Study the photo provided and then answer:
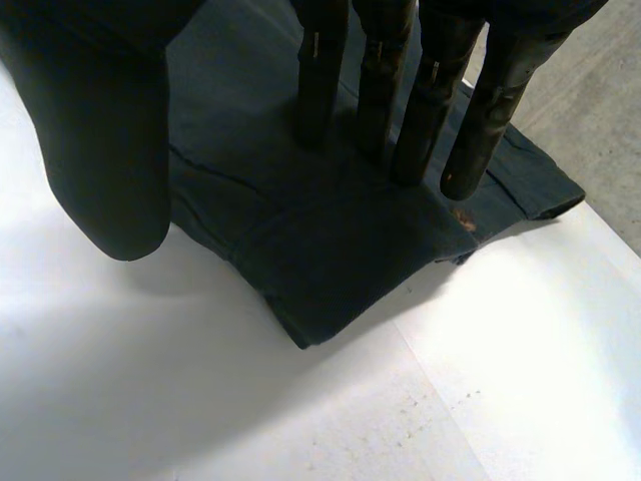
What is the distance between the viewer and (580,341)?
25.0 cm

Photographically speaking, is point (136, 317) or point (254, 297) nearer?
point (136, 317)

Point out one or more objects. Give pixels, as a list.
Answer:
- cloth (330,251)

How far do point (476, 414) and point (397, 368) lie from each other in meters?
0.04

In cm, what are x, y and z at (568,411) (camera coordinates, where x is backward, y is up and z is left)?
(-19.3, -8.6, -12.4)

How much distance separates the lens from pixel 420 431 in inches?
5.35

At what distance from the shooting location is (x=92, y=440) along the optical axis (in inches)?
3.51

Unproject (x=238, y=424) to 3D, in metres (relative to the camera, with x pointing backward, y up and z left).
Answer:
(-0.107, -0.051, 0.021)

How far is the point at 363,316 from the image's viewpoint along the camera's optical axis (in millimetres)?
159

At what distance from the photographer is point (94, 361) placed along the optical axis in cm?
10.0

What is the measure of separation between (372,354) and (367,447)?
3.4 cm

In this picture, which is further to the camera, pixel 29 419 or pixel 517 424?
pixel 517 424

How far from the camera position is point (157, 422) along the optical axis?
98mm

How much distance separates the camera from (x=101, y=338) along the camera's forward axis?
104 millimetres

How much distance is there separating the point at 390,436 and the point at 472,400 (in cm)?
5.0

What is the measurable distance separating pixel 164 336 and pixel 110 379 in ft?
0.06

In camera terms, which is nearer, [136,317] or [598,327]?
[136,317]

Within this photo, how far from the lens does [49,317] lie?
0.10 metres
